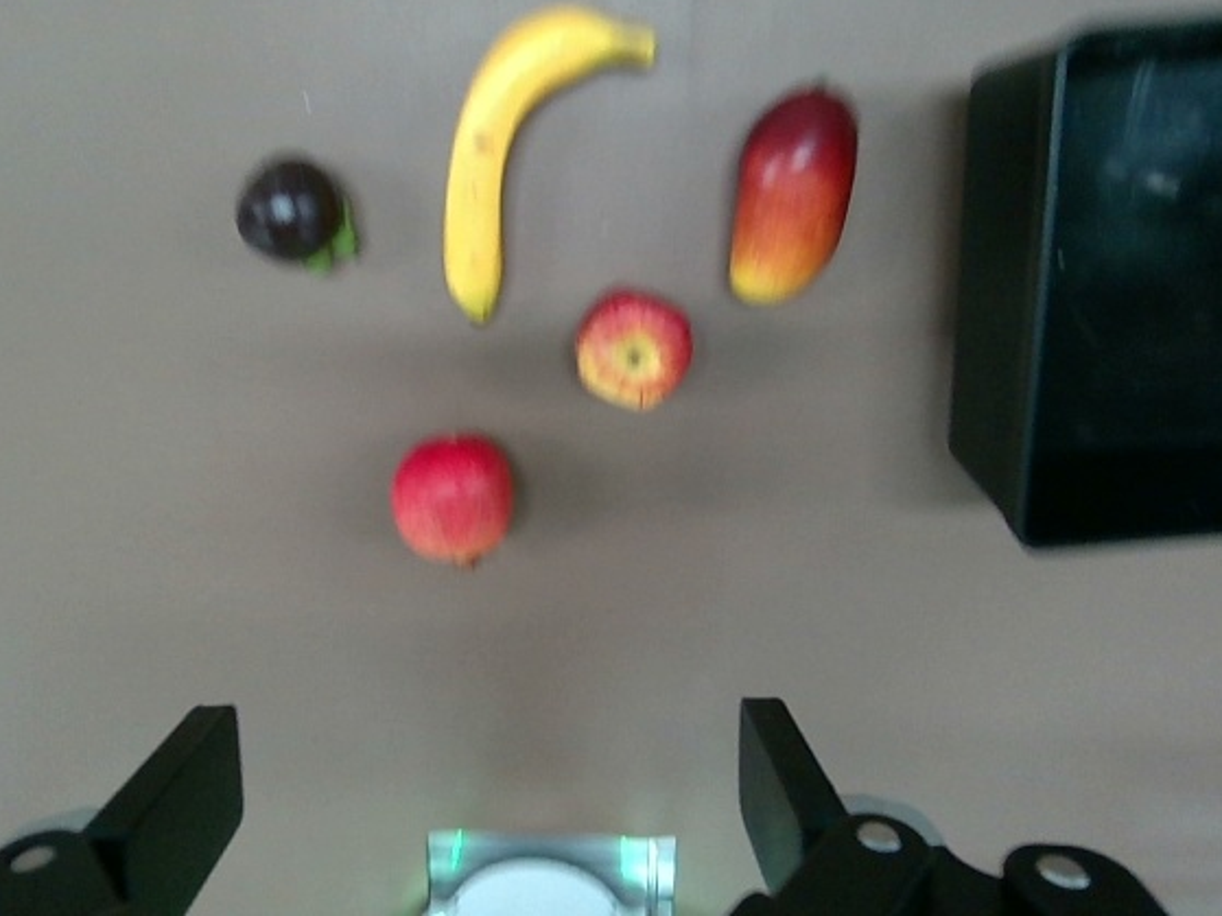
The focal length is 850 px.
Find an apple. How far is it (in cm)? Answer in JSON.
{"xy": [630, 346], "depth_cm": 47.7}
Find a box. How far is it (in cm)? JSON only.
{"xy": [1109, 283], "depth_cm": 50.2}
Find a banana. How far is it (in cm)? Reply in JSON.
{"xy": [492, 141], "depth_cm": 47.1}
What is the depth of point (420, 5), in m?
0.485
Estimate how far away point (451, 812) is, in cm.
65.4
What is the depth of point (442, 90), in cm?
49.8
